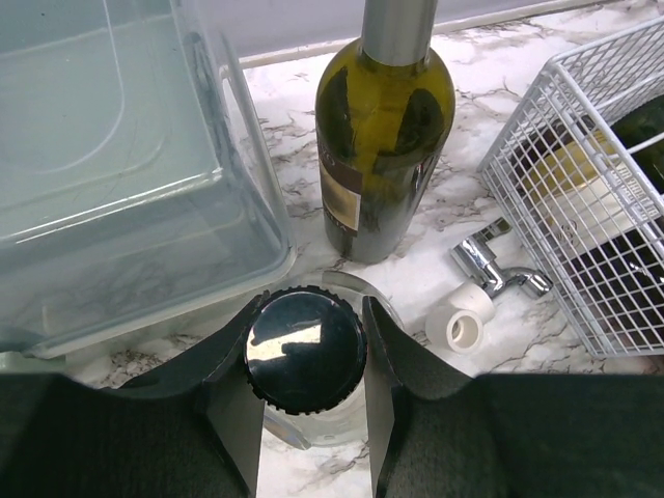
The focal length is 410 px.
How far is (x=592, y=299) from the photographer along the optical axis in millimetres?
318

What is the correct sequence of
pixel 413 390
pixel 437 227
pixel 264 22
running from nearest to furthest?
pixel 413 390
pixel 437 227
pixel 264 22

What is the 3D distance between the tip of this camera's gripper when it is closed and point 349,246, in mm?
191

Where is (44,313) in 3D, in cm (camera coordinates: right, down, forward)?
(-16.5, 3.4, 22.8)

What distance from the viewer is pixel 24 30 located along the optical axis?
195 mm

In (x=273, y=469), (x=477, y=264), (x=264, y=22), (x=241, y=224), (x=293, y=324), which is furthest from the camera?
(x=264, y=22)

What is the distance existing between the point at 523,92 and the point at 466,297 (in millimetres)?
254

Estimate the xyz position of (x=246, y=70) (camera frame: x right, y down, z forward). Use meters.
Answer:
(-0.099, -0.204, 0.448)

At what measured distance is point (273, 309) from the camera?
10.4cm

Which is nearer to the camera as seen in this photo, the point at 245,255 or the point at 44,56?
the point at 44,56

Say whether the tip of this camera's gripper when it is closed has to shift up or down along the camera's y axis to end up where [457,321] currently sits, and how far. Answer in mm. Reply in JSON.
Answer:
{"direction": "down", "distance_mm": 32}

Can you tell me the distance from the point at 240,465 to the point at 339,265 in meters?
0.288

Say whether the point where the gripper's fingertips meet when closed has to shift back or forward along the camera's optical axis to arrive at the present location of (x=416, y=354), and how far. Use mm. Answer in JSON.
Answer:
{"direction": "back", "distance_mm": 58}

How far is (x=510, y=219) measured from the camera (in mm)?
386

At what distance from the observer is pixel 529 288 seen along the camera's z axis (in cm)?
35.6

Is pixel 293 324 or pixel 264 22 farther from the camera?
pixel 264 22

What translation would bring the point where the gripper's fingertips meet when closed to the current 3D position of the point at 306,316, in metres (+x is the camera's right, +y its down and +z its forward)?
(0.000, -0.003, -0.048)

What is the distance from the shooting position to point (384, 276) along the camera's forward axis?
14.68 inches

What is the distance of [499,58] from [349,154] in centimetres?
33.9

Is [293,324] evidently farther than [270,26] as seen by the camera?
No

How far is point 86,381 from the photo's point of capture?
0.346m

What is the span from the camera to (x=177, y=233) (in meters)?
0.212

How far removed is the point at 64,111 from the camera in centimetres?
18.0

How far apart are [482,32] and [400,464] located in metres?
0.515

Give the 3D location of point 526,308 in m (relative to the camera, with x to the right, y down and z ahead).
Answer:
(0.171, 0.049, 0.363)

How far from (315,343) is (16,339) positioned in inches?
9.10

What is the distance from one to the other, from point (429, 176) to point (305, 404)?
7.34 inches
